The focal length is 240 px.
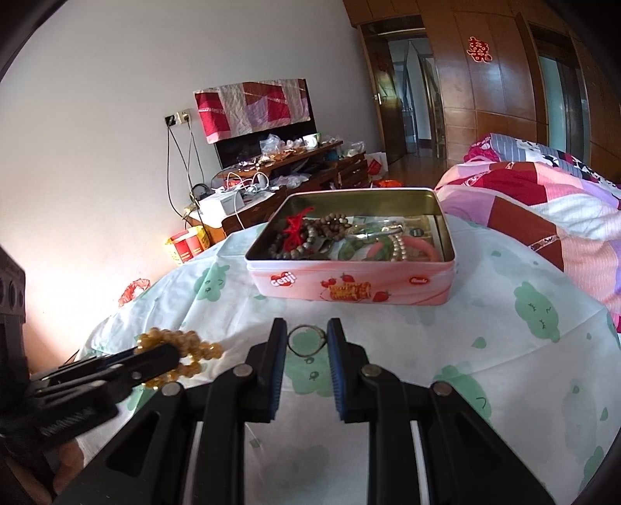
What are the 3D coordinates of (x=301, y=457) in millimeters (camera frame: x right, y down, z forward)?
(-1, 119, 112)

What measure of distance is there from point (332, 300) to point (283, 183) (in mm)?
1241

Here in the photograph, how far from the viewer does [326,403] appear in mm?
142

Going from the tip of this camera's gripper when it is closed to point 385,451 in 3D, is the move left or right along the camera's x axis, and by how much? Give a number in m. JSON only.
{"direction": "right", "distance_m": 0.020}

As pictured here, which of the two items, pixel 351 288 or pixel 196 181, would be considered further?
pixel 196 181

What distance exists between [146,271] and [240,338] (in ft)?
4.655

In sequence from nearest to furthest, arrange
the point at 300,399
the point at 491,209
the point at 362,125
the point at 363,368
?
the point at 363,368, the point at 300,399, the point at 491,209, the point at 362,125

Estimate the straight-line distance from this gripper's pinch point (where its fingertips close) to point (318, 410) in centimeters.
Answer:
6.2

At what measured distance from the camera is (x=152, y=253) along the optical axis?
1.277m

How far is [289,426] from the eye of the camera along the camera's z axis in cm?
13.2

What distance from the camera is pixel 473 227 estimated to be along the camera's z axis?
0.253 metres

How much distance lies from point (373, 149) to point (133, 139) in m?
2.603

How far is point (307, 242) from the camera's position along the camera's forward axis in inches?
9.82

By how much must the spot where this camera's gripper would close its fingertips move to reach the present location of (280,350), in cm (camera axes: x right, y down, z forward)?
(-1.0, -0.1, -3.5)

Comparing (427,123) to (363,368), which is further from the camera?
(427,123)

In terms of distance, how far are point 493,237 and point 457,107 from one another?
2860 millimetres

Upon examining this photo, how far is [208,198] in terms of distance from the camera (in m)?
1.146

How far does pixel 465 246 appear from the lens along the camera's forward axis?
0.232m

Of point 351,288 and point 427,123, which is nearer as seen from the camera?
point 351,288

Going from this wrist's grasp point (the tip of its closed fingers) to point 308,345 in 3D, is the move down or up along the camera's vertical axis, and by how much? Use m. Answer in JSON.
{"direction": "down", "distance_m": 0.029}

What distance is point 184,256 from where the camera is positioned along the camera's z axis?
1233mm

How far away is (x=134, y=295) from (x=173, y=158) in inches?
33.39

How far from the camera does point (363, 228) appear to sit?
0.866 ft

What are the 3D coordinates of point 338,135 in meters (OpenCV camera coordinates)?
(0.359, -1.309, 2.132)

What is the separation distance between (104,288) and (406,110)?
14.658 ft

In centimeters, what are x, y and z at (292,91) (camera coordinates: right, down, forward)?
(-8.0, -130.9, 145.1)

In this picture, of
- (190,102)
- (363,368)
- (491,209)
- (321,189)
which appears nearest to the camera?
(363,368)
